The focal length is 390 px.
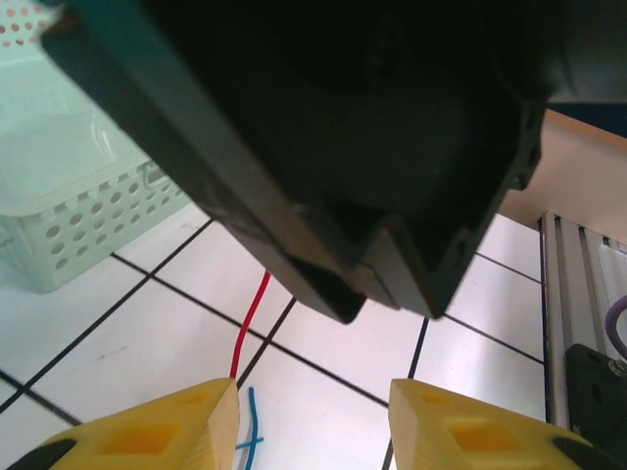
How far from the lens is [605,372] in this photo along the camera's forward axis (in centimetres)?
28.4

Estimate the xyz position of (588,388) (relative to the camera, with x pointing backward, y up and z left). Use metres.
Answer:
(-0.271, -0.107, -0.196)

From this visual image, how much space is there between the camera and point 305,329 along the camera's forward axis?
264mm

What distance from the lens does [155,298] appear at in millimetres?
255

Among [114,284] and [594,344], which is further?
[594,344]

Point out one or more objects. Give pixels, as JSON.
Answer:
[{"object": "short blue cable", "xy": [255, 425]}, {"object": "red cable", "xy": [245, 325]}]

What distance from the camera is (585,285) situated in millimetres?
358

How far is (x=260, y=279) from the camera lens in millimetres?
283

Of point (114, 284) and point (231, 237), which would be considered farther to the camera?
point (231, 237)

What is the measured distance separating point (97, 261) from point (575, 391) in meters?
0.346

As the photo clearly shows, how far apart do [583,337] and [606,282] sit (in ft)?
0.298

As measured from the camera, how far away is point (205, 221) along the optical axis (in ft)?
1.012

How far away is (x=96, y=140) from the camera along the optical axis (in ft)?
1.122

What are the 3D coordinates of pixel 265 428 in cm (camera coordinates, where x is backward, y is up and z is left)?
(-21.6, -10.7, 2.6)

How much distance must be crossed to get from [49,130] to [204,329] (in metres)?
0.240

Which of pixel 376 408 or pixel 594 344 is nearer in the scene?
pixel 376 408

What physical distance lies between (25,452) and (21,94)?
32.5 cm

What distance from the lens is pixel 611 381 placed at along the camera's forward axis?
0.278 metres
